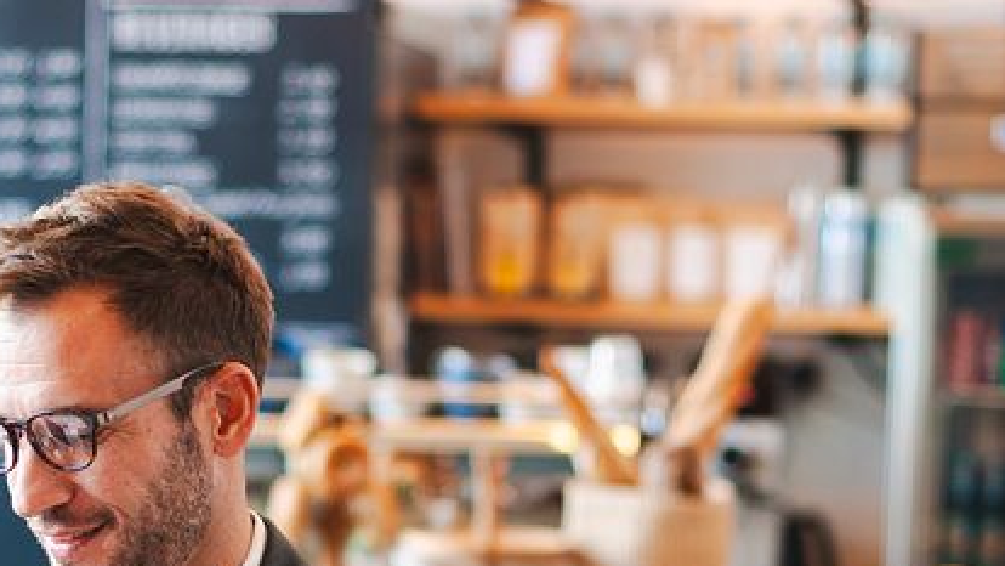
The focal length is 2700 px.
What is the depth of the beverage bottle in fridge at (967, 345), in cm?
621.1
